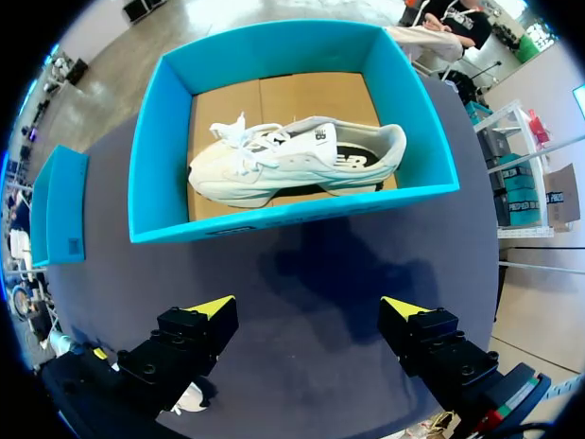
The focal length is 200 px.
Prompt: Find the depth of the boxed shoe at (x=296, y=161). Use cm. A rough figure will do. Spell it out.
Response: twenty centimetres

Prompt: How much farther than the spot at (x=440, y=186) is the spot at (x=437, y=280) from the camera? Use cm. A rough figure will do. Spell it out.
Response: twelve centimetres

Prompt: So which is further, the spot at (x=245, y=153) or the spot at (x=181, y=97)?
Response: the spot at (x=181, y=97)

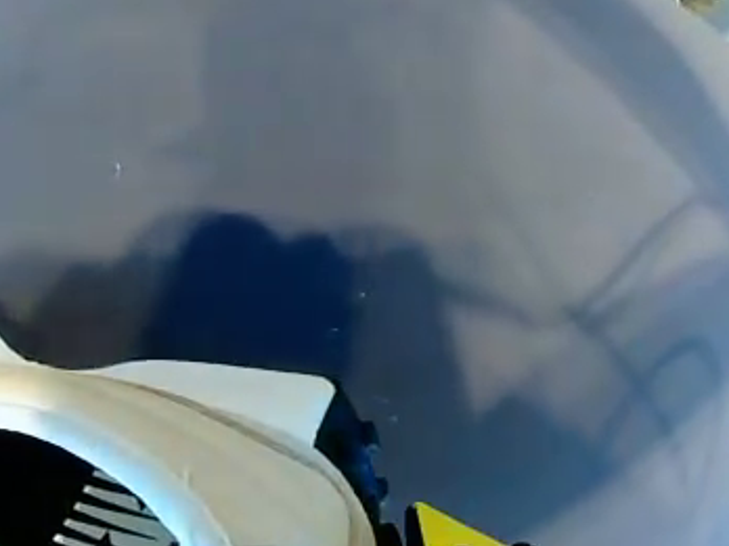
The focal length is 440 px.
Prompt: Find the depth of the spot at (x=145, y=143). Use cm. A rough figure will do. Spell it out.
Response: seventeen centimetres

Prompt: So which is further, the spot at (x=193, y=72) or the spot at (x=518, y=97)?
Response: the spot at (x=518, y=97)

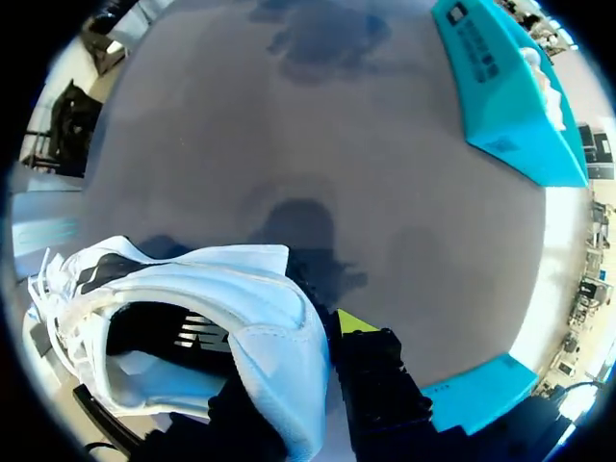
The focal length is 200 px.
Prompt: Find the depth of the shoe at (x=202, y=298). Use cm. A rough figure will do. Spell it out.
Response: six centimetres

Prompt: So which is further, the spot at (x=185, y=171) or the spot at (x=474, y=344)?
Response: the spot at (x=474, y=344)

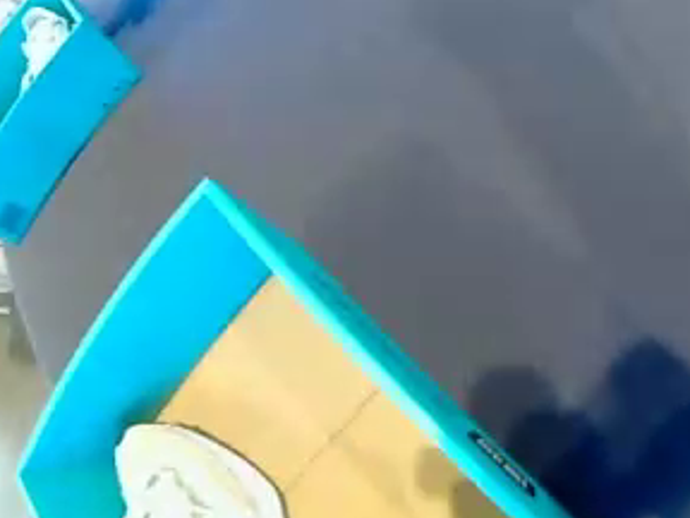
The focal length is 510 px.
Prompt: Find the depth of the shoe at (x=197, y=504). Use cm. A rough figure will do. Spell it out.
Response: thirty-four centimetres

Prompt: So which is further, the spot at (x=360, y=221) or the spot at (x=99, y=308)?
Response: the spot at (x=99, y=308)

